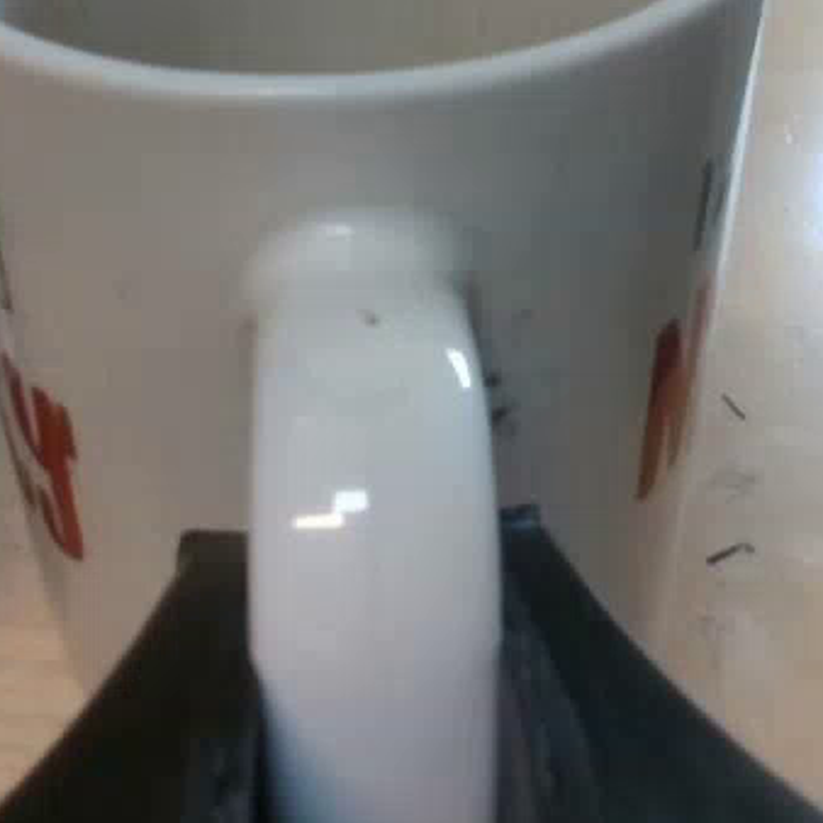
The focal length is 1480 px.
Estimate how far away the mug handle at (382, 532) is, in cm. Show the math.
Real span ≈ 1.6 cm
Opposite edges: (251, 534), (494, 532)
Apparent span = sqrt((494 - 251)^2 + (534 - 532)^2) = 243 px
Depth = focal length * real span / apparent span = 1480 * 1.6 / 243 = 9.7 cm
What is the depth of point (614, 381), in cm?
15.1
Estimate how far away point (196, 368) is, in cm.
13.2
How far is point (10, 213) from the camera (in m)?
0.133
